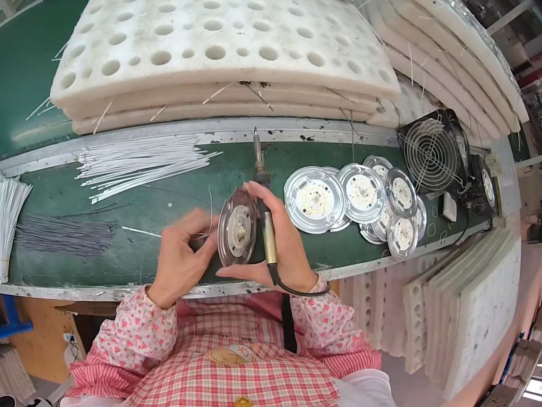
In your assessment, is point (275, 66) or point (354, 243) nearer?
point (275, 66)

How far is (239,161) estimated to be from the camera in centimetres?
36.7

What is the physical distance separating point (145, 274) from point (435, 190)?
56.7 cm

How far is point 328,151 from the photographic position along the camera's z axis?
0.416m

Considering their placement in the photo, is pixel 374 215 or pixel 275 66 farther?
pixel 374 215

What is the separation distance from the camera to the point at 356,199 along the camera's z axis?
1.306 ft

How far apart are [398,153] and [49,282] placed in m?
0.730

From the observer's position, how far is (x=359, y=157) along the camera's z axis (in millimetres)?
428

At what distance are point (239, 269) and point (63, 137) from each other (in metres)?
0.388

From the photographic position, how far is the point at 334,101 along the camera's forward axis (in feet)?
1.231

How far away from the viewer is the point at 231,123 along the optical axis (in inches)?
14.52

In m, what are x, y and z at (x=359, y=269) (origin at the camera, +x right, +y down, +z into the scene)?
(0.162, 0.116, 0.397)

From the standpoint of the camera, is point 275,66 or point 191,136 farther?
point 191,136

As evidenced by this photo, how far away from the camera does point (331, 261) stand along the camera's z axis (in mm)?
385

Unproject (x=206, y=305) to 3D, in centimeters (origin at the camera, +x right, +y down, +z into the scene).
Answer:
(-12.1, 19.7, 41.3)

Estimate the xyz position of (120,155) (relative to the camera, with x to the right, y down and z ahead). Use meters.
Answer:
(-0.233, -0.078, 0.311)

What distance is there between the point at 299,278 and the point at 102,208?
0.305 metres

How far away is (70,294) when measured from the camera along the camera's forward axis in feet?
0.831

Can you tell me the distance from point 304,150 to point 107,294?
40.2 centimetres

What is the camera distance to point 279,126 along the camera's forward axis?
393 millimetres

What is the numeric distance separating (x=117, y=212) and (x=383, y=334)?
101.8 cm
